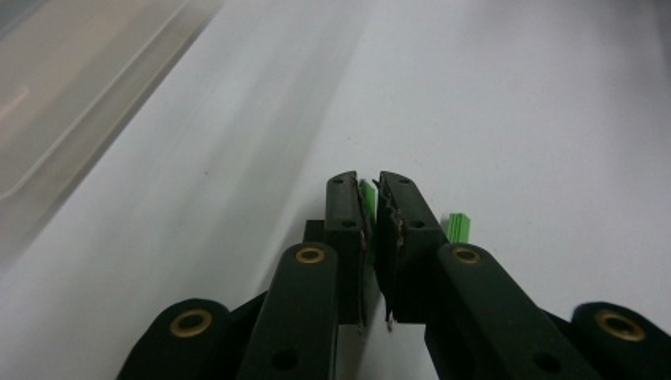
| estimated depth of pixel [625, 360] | 5.0 centimeters. |
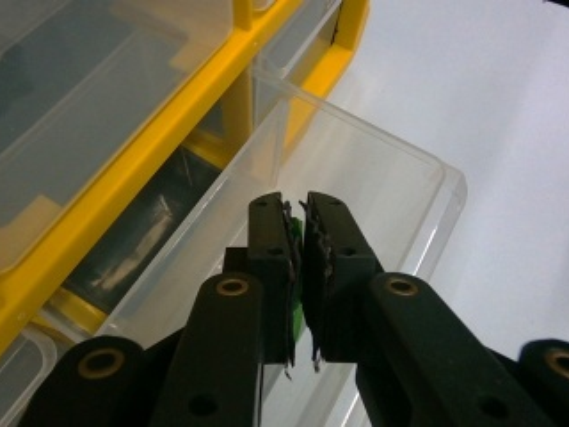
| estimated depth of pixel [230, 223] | 21.9 centimeters. |
